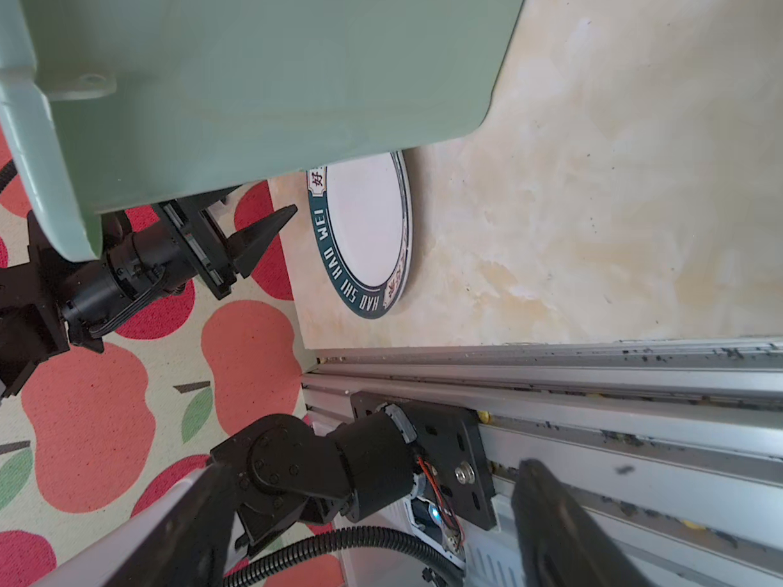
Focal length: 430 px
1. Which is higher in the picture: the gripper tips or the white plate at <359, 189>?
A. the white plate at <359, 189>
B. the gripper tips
A. the white plate at <359, 189>
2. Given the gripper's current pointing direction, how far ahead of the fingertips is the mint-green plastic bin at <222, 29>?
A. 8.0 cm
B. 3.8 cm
A. 8.0 cm
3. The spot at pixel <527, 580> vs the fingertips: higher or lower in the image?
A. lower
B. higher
A. lower
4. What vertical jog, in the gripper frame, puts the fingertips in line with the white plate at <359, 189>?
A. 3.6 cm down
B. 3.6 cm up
A. 3.6 cm down
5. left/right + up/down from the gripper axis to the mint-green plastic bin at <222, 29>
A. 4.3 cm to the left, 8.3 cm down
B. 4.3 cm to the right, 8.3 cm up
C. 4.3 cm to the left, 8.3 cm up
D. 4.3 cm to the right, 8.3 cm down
C. 4.3 cm to the left, 8.3 cm up
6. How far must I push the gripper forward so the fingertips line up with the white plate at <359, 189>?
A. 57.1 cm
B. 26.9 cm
B. 26.9 cm
